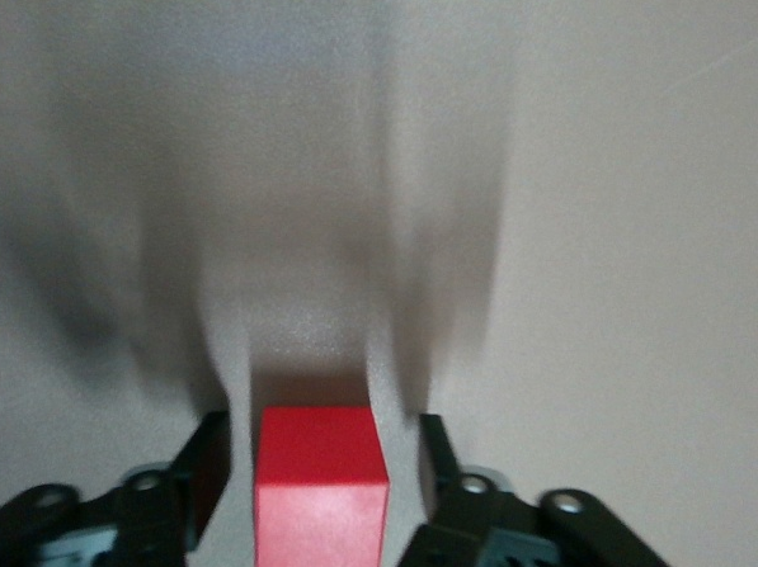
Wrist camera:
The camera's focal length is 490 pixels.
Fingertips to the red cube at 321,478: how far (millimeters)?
43 millimeters.
